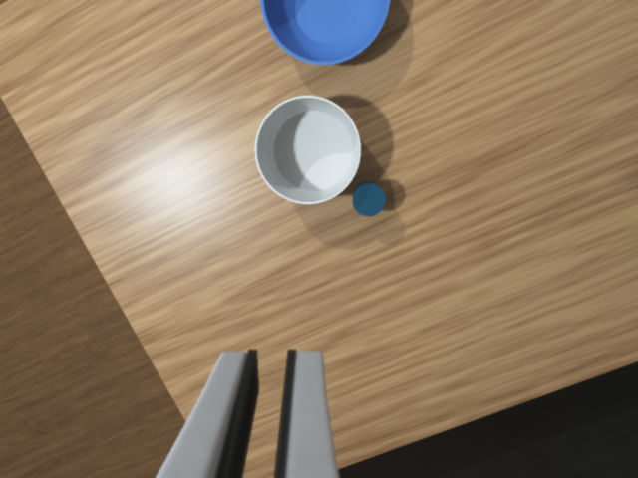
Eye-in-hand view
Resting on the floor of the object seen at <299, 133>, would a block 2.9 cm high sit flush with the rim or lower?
Yes

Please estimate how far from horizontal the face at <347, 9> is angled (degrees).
1

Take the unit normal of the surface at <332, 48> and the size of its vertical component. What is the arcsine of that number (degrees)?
50

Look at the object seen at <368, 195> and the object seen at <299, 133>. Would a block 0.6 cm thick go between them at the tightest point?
Yes

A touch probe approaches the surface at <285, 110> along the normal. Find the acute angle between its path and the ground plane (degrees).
6

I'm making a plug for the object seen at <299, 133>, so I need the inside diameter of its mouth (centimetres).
9.9

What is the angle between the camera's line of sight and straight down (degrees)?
12

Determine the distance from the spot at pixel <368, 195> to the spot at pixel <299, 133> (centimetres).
10.3

